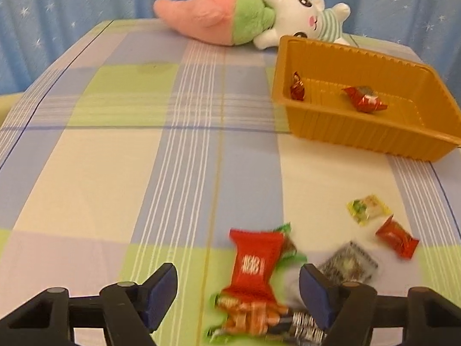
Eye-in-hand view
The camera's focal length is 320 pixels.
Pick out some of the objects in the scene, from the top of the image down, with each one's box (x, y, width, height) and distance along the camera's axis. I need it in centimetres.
red candy packet: [290, 72, 15, 29]; 43.3 cm
red candy packet: [343, 87, 45, 26]; 42.9 cm
yellow candy packet: [347, 195, 45, 31]; 32.5 cm
red candy packet: [376, 216, 43, 44]; 29.8 cm
green candy wrapper: [271, 223, 36, 45]; 28.4 cm
red candy packet: [223, 229, 62, 74]; 27.0 cm

